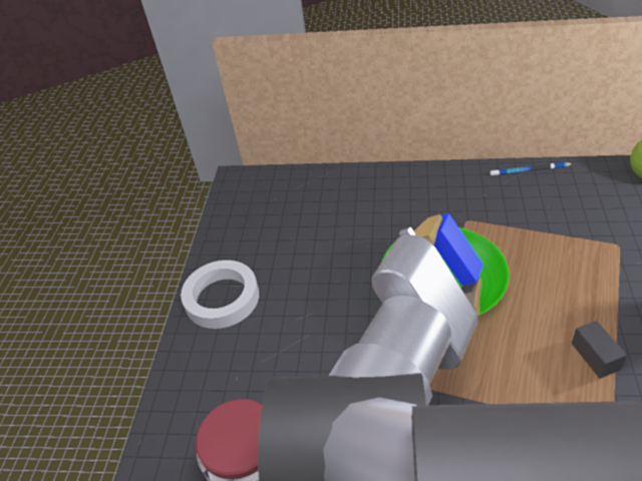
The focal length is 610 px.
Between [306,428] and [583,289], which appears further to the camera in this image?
[583,289]

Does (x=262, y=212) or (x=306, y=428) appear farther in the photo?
(x=262, y=212)

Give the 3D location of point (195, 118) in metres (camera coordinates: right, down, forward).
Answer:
(-0.486, -0.471, 2.384)

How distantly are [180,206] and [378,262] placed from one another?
1738 millimetres

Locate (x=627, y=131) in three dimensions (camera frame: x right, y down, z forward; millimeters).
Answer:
(606, -215, 1187)

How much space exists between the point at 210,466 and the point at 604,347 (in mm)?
479

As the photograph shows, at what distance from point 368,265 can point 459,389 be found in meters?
0.24

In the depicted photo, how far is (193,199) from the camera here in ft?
8.33

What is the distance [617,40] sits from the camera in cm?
105.7

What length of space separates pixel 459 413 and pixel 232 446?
0.36 m

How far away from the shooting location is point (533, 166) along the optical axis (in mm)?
1021

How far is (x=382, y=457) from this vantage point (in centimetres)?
36.2

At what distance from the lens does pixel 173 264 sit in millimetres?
2289

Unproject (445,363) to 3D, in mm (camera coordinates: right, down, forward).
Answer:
(118, 116, 573)

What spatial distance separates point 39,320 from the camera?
85.38 inches

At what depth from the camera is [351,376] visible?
1.542 ft

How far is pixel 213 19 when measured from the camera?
208.4cm

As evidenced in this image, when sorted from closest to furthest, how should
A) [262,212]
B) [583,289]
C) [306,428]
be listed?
[306,428] < [583,289] < [262,212]

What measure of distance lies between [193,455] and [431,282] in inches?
14.95

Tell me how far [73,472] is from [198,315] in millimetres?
1175

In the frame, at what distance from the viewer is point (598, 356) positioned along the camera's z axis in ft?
2.38

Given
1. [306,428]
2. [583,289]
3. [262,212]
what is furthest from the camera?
[262,212]
